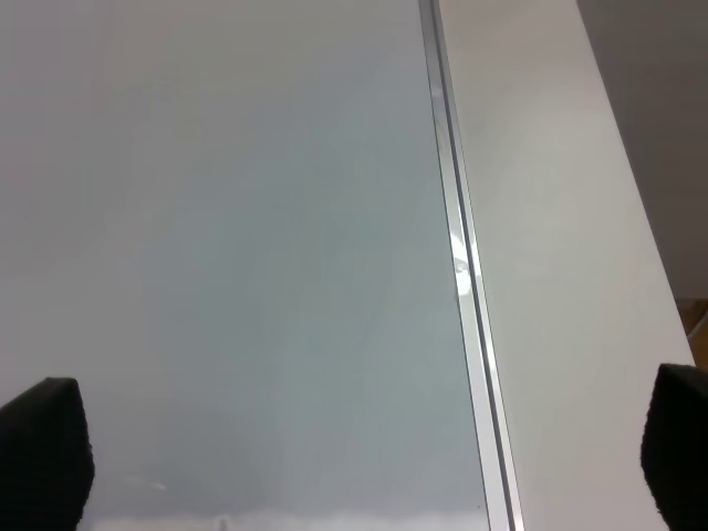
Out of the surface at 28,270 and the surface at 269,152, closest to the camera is the surface at 28,270.
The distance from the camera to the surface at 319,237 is 44.6 cm.
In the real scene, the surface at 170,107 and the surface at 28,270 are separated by 15.7 cm, point to point.
